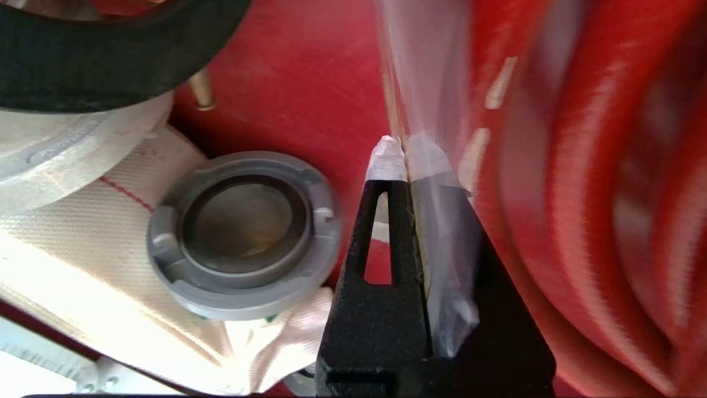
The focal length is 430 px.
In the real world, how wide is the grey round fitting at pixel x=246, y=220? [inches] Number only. 4
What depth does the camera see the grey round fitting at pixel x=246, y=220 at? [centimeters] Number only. 26
